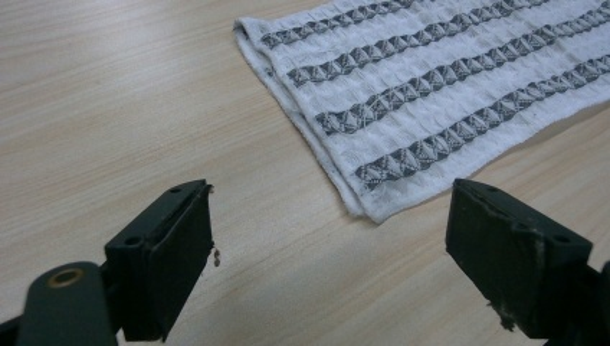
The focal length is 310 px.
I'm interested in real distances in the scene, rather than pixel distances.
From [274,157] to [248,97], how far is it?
0.135 feet

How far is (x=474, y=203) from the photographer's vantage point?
0.266ft

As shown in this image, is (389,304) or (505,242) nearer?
(505,242)

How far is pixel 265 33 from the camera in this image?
189 mm

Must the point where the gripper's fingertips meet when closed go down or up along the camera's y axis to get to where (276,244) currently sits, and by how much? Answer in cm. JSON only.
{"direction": "down", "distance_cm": 2.2}

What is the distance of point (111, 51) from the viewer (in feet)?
0.583

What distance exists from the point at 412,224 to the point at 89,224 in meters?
0.136

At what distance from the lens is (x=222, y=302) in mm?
116

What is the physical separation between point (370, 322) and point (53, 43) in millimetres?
220

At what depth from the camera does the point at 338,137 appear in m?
0.155

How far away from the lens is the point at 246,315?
11.5 cm

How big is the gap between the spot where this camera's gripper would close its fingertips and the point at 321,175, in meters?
0.034

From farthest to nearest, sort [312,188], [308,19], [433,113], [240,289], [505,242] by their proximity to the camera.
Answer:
[308,19] → [433,113] → [312,188] → [240,289] → [505,242]

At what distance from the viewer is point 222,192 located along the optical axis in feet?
0.455

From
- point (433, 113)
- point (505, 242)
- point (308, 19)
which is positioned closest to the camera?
point (505, 242)

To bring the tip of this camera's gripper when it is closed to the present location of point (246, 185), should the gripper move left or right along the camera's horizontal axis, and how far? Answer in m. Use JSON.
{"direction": "left", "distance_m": 0.036}

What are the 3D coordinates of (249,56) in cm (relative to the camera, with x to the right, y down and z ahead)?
(-3.2, -6.8, 18.2)

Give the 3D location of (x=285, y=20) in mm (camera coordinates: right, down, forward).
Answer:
(-12, -97, 198)

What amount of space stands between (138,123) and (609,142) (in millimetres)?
247

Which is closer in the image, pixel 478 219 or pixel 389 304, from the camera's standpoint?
pixel 478 219

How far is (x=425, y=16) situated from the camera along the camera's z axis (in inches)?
8.36

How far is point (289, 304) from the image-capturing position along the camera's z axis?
118 mm

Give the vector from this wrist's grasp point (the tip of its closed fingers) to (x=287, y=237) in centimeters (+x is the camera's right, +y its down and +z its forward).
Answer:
(-1.7, 1.9, 1.7)

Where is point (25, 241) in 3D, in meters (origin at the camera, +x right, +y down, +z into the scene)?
(-0.111, 0.027, 0.123)

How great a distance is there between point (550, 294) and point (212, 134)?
0.139 meters

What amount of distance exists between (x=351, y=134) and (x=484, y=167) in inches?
2.65
